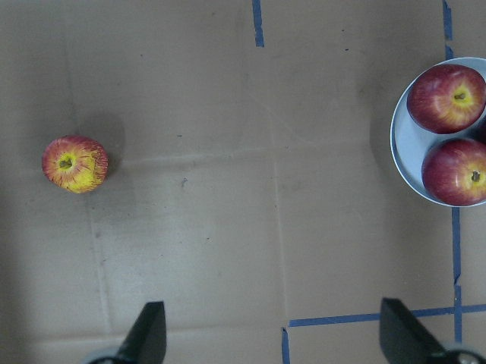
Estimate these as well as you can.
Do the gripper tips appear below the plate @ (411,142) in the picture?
Yep.

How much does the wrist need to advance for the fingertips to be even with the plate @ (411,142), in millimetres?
299

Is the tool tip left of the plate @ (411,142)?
Yep.

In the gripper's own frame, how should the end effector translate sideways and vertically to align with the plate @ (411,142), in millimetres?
right 197, up 80

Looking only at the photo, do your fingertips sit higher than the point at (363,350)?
Yep.

